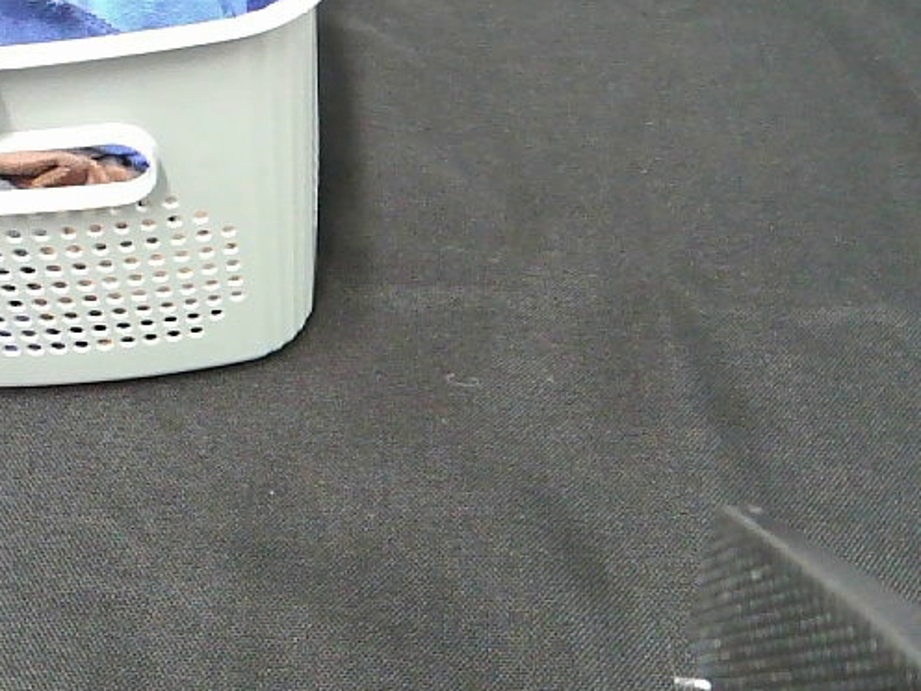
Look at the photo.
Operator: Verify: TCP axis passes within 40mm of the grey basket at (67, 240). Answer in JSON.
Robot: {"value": false}
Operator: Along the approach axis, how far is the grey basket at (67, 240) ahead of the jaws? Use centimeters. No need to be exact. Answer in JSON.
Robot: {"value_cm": 25}
